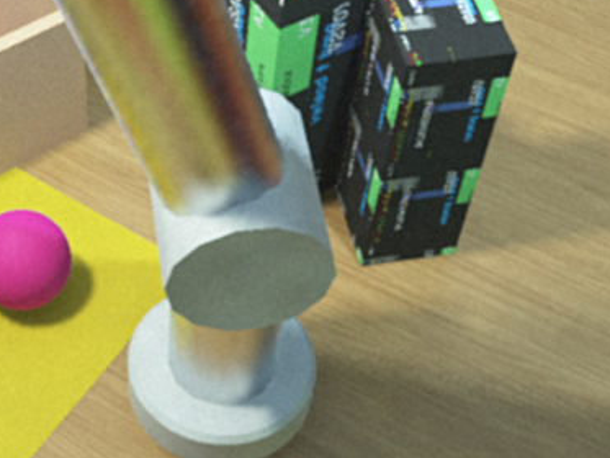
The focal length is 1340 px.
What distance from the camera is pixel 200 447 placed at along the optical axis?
814 millimetres

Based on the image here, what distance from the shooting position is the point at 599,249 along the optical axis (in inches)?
38.35

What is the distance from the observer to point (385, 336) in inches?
35.78

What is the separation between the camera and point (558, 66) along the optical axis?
3.565 feet

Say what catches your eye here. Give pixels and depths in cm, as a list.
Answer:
- box (421, 115): 82.7 cm
- ball (22, 259): 84.2 cm

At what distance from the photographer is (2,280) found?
844mm

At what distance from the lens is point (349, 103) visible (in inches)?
36.05

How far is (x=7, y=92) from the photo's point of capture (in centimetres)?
90.4

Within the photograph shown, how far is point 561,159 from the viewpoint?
1.024 metres
